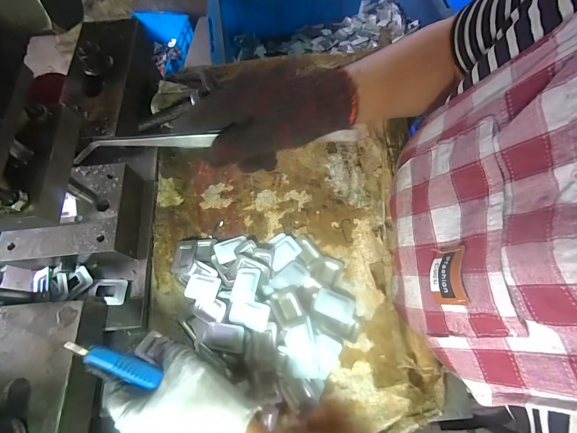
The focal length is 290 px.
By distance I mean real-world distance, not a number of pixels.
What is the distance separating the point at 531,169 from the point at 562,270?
0.069 meters

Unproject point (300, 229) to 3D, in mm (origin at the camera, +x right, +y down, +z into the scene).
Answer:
(15, 16, 349)

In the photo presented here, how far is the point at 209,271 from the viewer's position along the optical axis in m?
0.328

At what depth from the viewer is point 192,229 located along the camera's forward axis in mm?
362

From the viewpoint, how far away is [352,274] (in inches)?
13.18

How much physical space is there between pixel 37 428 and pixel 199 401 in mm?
148

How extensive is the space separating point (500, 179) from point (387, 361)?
0.202 m

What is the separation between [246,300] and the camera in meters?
0.299

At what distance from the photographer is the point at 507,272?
7.17 inches

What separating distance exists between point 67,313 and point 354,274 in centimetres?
28.8

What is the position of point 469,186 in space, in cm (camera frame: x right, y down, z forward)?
(13.7, -2.3, 22.1)

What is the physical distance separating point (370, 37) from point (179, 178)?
604 mm

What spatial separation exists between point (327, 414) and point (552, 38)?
1.150 feet

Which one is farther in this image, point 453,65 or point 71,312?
point 453,65

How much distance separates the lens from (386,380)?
0.290m

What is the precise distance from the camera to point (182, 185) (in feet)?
1.252

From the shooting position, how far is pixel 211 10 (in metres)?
0.596

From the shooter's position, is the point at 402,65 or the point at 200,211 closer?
the point at 402,65

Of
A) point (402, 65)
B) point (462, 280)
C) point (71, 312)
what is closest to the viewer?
point (462, 280)

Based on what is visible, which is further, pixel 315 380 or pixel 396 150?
pixel 396 150

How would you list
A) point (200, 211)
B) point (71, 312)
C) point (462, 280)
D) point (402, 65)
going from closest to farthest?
point (462, 280) → point (71, 312) → point (402, 65) → point (200, 211)

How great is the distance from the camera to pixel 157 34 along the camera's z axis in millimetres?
1401

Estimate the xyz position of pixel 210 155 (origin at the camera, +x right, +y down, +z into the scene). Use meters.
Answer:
(-0.077, -0.060, 0.289)
